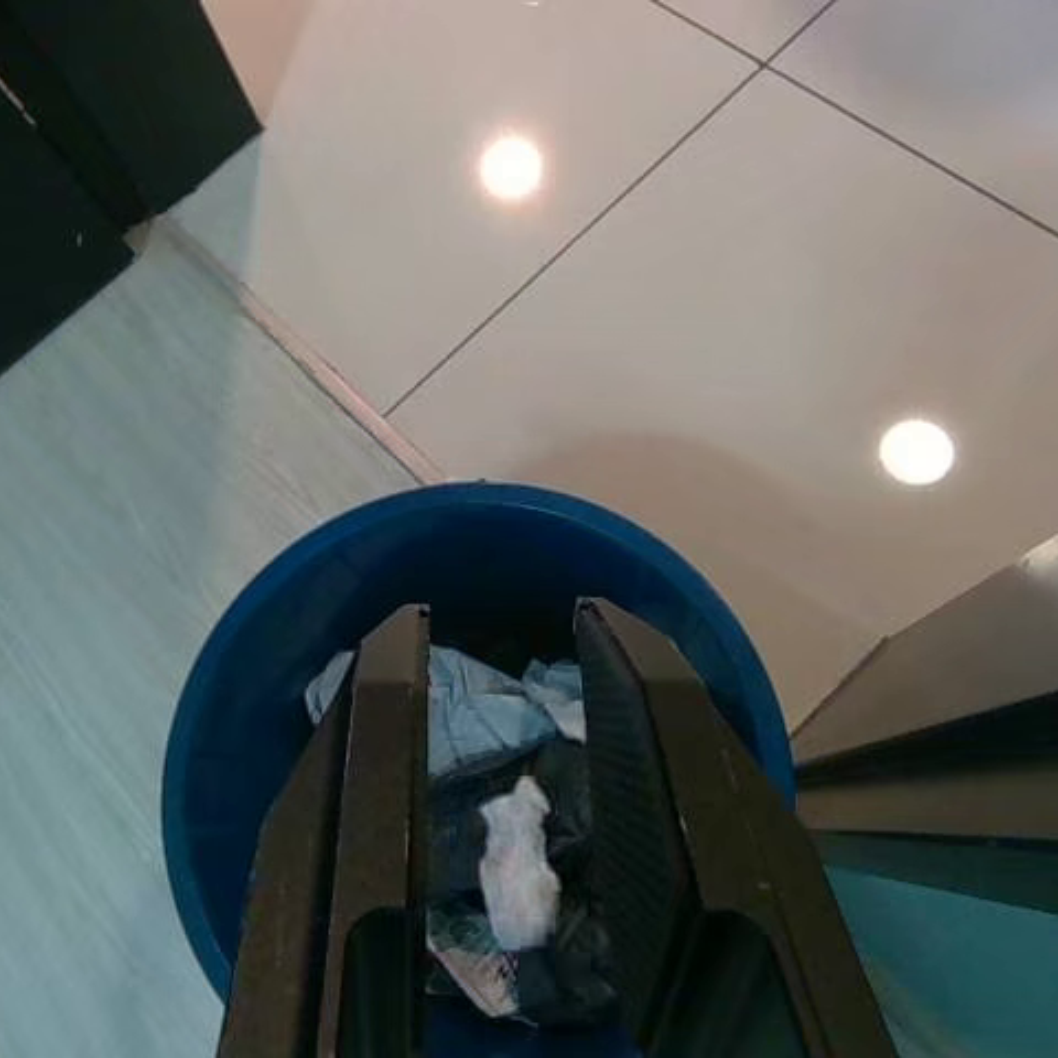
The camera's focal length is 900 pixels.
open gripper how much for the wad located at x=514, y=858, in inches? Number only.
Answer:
1.4
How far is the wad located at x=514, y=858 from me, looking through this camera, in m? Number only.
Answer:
0.436
